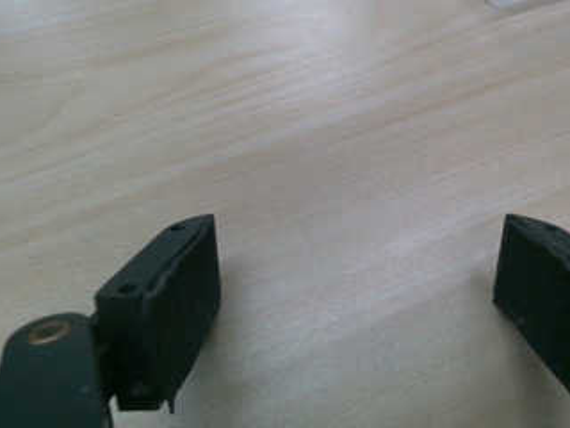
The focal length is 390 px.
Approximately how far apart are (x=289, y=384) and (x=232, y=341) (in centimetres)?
1.8

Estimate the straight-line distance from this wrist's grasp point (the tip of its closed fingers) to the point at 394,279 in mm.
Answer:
16

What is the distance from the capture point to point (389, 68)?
0.144 meters

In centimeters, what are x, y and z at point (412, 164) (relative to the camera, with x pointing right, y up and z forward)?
(4.1, 1.6, 12.2)

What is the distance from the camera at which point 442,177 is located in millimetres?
119

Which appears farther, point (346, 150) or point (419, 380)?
point (346, 150)

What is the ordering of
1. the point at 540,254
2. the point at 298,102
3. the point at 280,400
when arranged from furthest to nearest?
the point at 298,102
the point at 280,400
the point at 540,254

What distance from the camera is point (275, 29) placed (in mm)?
160

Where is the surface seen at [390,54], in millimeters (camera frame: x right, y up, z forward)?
(42, 63, 148)

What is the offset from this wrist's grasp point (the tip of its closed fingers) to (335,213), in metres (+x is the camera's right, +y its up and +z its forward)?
(-0.005, 0.008, 0.003)

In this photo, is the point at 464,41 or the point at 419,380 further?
the point at 464,41

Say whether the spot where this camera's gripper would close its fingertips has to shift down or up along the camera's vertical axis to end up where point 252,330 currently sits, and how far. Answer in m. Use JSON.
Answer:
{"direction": "down", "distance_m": 0.023}

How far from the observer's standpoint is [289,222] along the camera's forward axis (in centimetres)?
11.5

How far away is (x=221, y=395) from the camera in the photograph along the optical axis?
94 millimetres

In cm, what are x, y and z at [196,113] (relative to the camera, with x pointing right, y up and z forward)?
(-3.1, 3.6, 14.0)

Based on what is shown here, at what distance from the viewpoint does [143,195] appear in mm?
124

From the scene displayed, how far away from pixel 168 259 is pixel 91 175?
0.073 meters

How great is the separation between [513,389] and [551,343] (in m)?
0.027

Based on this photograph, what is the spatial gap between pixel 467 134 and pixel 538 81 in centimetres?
4.2

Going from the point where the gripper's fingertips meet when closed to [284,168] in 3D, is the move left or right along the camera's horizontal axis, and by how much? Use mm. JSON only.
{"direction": "left", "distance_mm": 20}

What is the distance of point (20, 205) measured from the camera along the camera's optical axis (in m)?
0.126

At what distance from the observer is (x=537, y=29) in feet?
0.495

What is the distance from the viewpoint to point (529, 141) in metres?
0.123

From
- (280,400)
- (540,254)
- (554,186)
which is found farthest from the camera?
(554,186)

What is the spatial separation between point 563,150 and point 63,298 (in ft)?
0.523

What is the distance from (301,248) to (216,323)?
0.030 meters

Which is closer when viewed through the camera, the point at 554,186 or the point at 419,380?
the point at 419,380
